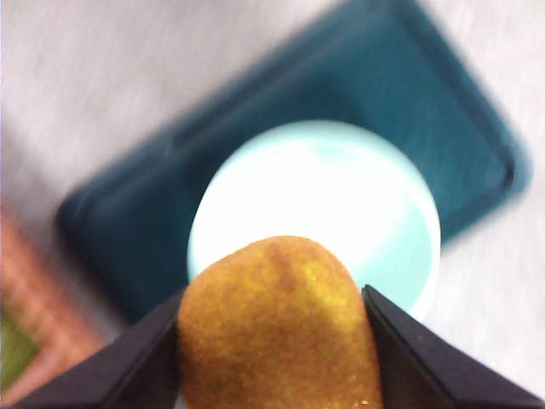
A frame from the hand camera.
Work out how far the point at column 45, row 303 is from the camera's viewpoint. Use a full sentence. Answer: Along the camera's viewing axis, the point at column 45, row 303 is 19 centimeters out.
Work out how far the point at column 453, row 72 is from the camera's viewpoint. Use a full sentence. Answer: Along the camera's viewing axis, the point at column 453, row 72 is 24 centimeters out.
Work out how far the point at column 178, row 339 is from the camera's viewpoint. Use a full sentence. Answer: Along the camera's viewing axis, the point at column 178, row 339 is 10 centimeters out.
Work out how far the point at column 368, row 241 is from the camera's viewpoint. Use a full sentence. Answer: Along the camera's viewing axis, the point at column 368, row 241 is 22 centimeters out.
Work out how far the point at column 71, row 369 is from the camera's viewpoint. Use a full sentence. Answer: Along the camera's viewing axis, the point at column 71, row 369 is 8 centimeters out.
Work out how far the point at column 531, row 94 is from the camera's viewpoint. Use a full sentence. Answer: Along the camera's viewing axis, the point at column 531, row 94 is 25 centimeters out.
